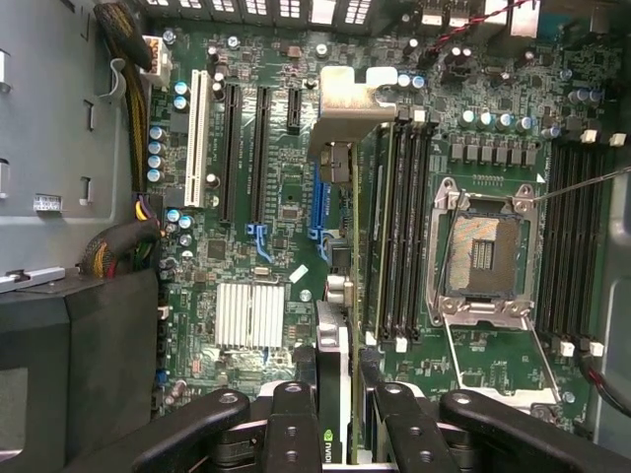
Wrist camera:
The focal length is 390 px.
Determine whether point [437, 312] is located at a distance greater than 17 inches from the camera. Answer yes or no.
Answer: no
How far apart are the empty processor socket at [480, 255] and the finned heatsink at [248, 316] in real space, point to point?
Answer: 6.5 inches
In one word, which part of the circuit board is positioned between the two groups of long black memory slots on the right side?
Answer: Socket
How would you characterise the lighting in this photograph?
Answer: Bright enough and fairly even
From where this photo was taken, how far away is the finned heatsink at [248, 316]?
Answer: 10.2 inches
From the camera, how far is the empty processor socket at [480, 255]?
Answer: 10.6 inches
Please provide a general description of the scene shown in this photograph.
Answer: The photograph looks down into an open computer case containing a green circuit board with various slots and components. A black gripper reaches in from the bottom edge and holds a card that is seen edge-on. Bundled cables and a large black component are visible on the left side.
